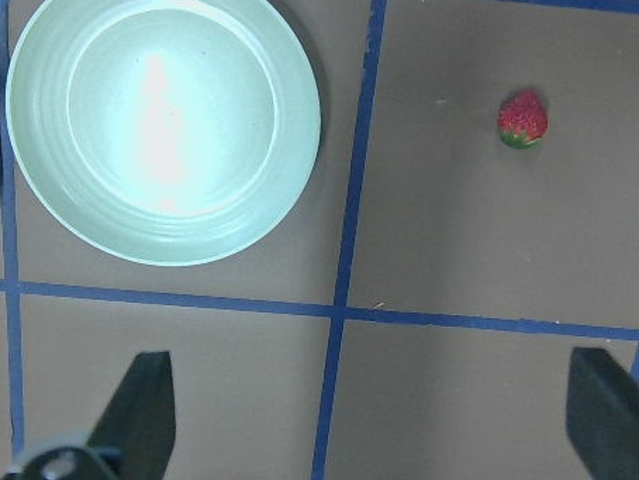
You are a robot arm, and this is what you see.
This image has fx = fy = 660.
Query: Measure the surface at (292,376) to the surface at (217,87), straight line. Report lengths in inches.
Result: 8.9 in
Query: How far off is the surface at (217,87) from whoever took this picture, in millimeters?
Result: 423 mm
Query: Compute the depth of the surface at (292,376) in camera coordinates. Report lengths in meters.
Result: 0.511 m
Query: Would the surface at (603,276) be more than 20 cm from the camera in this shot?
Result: yep
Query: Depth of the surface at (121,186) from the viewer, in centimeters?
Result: 44.3 cm
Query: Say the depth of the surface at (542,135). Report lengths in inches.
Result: 17.7 in
